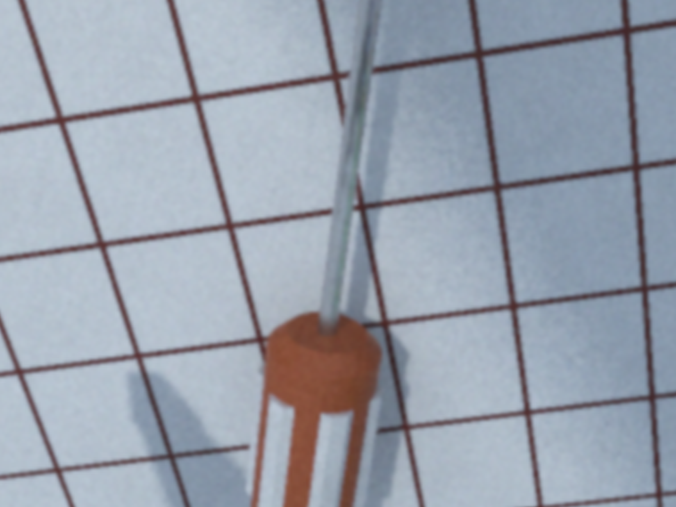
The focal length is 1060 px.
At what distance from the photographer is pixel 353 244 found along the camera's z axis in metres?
0.185

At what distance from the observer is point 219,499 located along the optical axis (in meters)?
0.213

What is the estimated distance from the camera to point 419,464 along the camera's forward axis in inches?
8.09

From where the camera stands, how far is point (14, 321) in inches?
7.78

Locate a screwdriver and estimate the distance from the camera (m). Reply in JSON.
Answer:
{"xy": [328, 348], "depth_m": 0.176}

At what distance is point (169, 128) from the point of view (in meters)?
0.178
